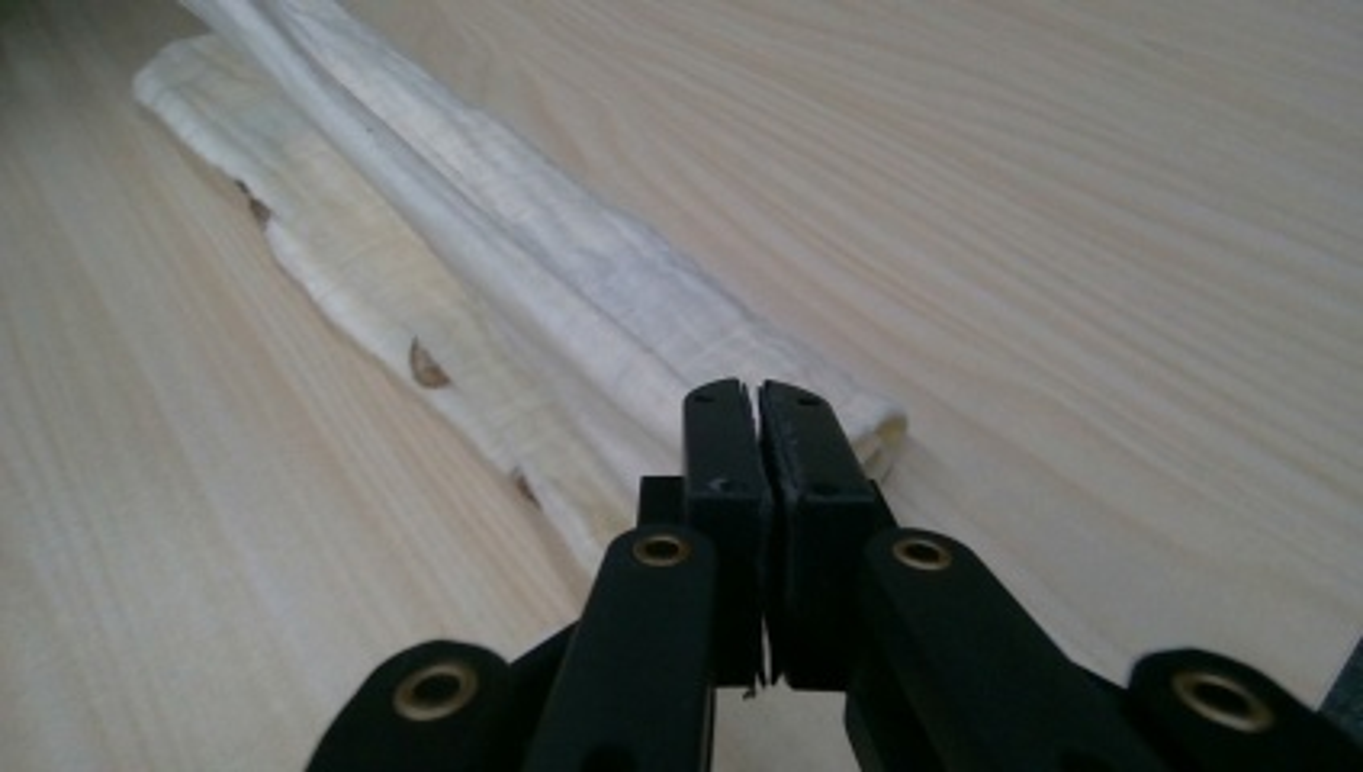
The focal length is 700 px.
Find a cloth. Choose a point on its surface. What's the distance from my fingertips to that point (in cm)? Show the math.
Where the fingertips would meet: at (735, 439), depth ≈ 11.2 cm
Cloth: at (551, 371), depth ≈ 16.9 cm
Ahead = object depth − fingertip depth = 16.9 − 11.2 = 5.7 cm
Right of the fingertips ≈ -4.0 cm
Down from the fingertips ≈ -1.2 cm
Total distance = √(ahead² + right² + down²) = √(5.7² + (-4.0)² + (-1.2)²) = 7.1 cm
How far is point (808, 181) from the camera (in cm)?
21.2
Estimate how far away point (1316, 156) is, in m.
0.206
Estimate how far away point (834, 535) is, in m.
0.074
